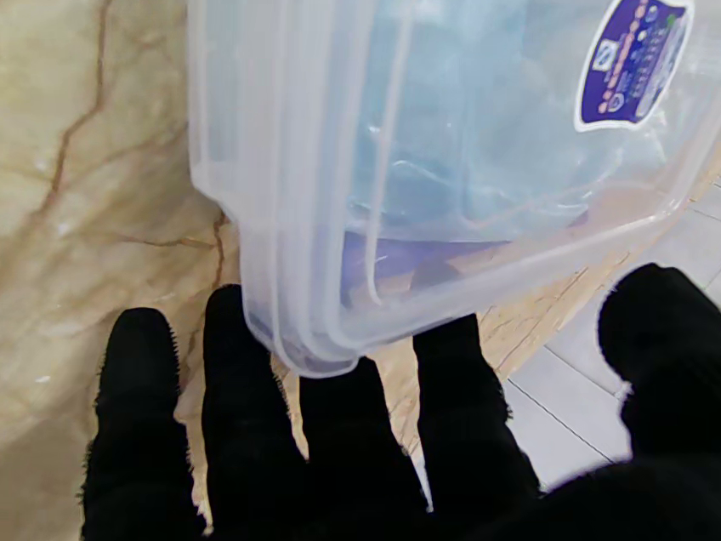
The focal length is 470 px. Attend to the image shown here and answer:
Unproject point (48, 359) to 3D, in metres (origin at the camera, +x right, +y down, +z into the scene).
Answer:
(-0.097, 0.027, 0.143)

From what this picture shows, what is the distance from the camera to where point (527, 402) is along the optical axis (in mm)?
417

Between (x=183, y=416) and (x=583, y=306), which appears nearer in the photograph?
(x=183, y=416)

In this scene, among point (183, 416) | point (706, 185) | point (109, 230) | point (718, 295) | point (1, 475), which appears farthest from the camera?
point (706, 185)

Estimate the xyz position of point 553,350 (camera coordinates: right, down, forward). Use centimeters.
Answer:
(18.2, 7.5, 44.2)

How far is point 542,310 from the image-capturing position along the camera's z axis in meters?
0.363

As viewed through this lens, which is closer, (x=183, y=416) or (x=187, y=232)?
(x=187, y=232)

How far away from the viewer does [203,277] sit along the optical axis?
163 millimetres

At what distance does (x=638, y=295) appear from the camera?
0.089m

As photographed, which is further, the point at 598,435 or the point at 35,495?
the point at 598,435

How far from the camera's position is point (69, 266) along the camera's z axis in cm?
13.2

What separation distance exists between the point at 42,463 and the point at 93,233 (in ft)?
0.295

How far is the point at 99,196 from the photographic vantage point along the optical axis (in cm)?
12.7

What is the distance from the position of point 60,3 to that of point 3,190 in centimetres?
4.7

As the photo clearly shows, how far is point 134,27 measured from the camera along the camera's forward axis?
0.111 m

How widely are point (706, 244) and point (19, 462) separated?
1.936ft

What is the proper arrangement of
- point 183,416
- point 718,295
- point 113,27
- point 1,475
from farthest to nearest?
point 718,295, point 183,416, point 1,475, point 113,27

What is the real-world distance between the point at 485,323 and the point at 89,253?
9.70 inches

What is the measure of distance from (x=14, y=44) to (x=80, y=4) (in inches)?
0.67

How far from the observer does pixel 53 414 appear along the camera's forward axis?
0.507 ft

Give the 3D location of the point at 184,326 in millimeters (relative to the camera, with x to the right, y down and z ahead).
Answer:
(-64, 20, 169)

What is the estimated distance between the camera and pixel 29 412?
149 millimetres
